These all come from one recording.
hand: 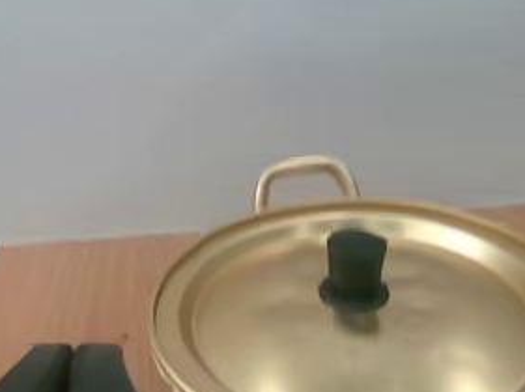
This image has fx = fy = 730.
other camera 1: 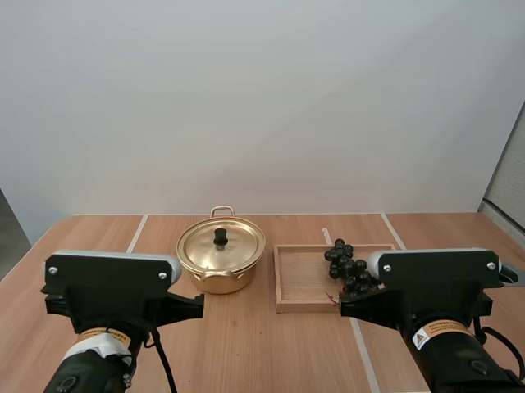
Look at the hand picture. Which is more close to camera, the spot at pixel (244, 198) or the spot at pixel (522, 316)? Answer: The spot at pixel (522, 316).
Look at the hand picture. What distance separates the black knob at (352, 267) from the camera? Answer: 28.5cm.
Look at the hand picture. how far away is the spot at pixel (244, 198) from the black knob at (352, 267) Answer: 22.7cm.
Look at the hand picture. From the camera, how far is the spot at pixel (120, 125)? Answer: 47.1cm.
